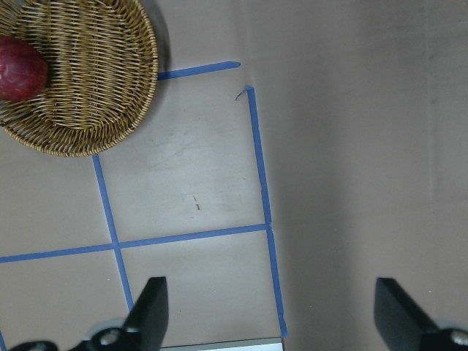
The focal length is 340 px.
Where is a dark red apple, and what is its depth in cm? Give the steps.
Location: (20, 69)
Edge pixels: (24, 42), (24, 99)
Size in pixels = 99 - 42 = 57 px
True size ≈ 7.2 cm
Depth = focal length × true size / size in pixels = 340 × 7.2 / 57 = 42.9 cm
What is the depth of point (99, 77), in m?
0.46
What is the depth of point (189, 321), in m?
0.54
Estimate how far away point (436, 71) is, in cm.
45.2
